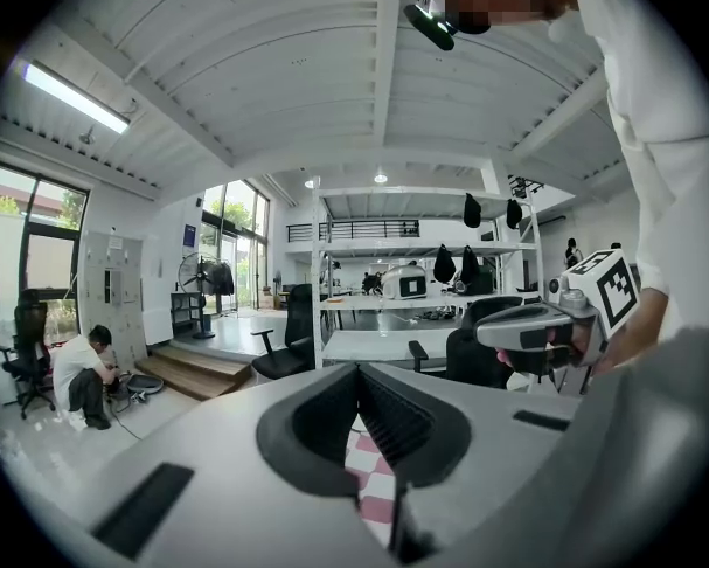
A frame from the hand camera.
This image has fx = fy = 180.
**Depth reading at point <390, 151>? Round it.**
1.7 m

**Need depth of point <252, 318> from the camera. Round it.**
3.9 m

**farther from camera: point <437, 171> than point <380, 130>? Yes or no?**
yes

